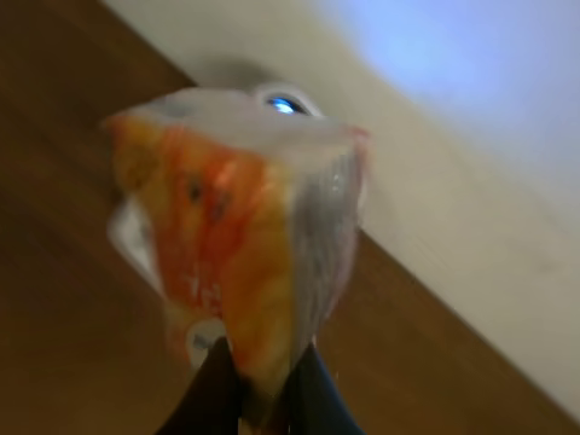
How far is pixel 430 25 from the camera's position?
19.6 centimetres

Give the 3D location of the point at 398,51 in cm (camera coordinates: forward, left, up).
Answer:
(21.3, -5.7, 8.9)

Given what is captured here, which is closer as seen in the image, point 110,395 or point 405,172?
point 110,395

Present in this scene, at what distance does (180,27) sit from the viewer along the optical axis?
266 mm

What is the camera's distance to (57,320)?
0.21 m

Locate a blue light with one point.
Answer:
[279, 103]

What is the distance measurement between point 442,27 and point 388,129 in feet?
0.23

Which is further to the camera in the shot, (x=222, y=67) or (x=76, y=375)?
(x=222, y=67)

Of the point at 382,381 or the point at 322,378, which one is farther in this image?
the point at 382,381

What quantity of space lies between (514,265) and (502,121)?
0.12 metres

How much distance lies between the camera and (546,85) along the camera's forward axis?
0.19 meters

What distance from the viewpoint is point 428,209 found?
289mm

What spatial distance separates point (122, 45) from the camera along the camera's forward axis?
0.28 m

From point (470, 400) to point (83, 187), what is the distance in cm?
35.3

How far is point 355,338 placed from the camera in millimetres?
307

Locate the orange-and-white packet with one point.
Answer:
[236,218]

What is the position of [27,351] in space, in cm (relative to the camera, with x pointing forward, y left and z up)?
(19.6, 13.9, -7.1)

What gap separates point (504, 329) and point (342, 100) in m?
0.25

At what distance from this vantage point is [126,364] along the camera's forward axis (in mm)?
218
